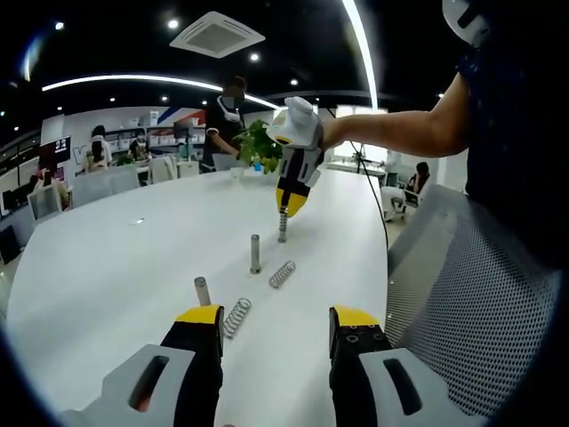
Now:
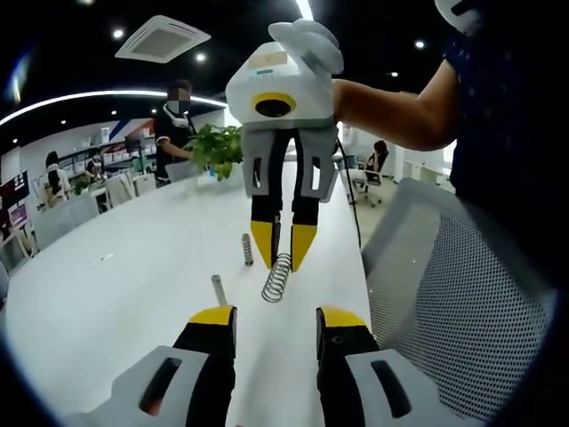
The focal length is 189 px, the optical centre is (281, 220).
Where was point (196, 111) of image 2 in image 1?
[248, 109]
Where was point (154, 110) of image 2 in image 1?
[204, 102]
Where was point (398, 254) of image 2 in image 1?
[420, 257]
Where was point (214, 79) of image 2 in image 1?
[267, 79]
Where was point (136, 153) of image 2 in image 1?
[183, 140]
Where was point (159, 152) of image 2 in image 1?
[207, 142]
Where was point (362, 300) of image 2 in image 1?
[379, 291]
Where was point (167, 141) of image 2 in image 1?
[216, 133]
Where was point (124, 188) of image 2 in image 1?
[167, 169]
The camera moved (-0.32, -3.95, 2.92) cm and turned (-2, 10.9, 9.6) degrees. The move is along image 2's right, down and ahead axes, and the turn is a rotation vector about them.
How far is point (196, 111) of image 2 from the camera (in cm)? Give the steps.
Match in image 1: (248, 109)
Lens distortion: too large to triangulate
Estimated depth ≈ 443.5 cm
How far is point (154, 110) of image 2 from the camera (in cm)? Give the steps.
Match in image 1: (204, 102)
Lens distortion: too large to triangulate
Estimated depth ≈ 324.9 cm
